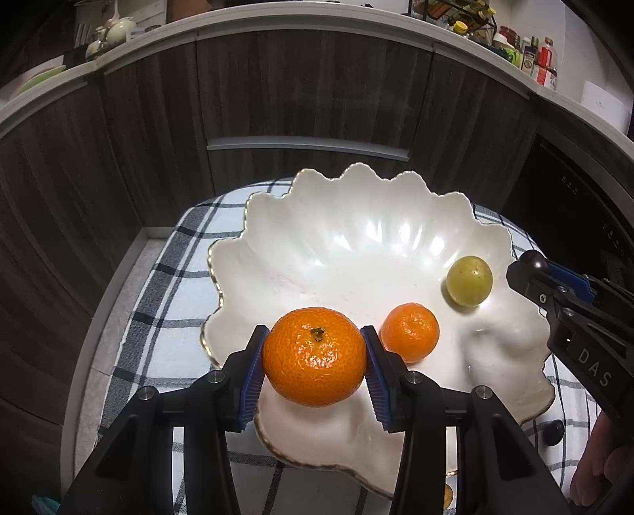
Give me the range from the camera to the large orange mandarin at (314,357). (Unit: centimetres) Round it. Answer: ~8 cm
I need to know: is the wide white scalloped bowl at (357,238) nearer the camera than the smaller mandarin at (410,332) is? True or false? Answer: False
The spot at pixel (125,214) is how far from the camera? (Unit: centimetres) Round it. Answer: ~70 cm
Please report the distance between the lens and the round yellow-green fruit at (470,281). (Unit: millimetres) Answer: ~181 mm
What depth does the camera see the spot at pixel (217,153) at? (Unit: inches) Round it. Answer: ~24 in
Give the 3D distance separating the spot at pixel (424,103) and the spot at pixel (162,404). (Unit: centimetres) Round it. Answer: ~71 cm
